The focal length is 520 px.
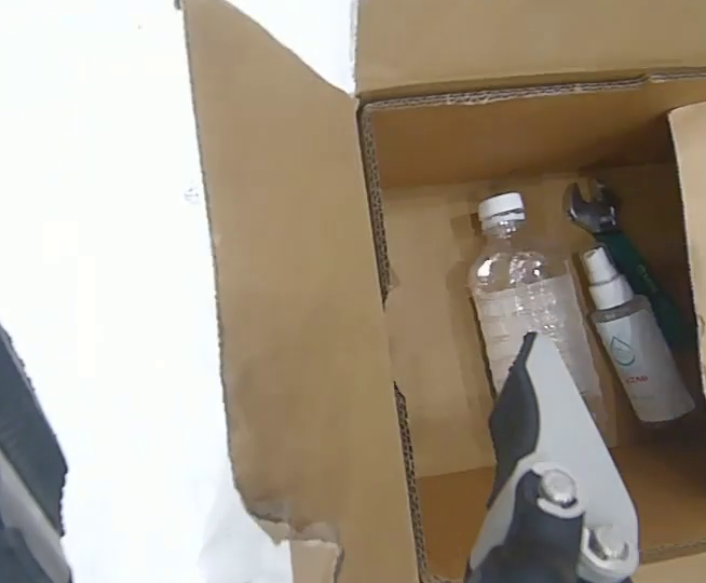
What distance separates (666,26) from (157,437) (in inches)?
15.35

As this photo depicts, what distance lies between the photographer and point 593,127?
33.2 cm

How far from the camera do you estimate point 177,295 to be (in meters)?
0.38

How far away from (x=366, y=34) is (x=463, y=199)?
0.20 m

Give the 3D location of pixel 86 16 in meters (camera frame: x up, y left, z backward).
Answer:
(0.215, 0.204, -0.374)

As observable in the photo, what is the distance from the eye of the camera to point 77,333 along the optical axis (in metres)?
0.36

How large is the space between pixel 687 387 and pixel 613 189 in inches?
6.25

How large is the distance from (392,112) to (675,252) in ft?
1.00

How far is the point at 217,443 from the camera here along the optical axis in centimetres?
37.6

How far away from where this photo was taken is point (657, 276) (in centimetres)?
43.8

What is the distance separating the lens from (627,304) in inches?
15.86

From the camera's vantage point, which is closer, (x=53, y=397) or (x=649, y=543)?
(x=649, y=543)

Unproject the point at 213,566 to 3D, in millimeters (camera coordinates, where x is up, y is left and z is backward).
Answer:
(-205, 102, -363)

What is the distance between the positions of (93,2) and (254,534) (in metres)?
0.43

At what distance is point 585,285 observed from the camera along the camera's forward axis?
43.2 cm

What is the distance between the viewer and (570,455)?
3.96 inches

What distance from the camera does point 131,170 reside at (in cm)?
37.5

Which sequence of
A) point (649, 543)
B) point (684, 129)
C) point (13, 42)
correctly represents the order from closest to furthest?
point (649, 543) < point (684, 129) < point (13, 42)

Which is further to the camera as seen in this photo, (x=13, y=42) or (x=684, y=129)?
(x=13, y=42)

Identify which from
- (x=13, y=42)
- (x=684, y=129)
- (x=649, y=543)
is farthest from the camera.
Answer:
(x=13, y=42)

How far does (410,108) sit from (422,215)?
0.16 meters

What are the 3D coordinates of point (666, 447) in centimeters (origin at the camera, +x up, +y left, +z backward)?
(-11.2, -22.4, -39.6)

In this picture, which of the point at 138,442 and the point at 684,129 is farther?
the point at 138,442
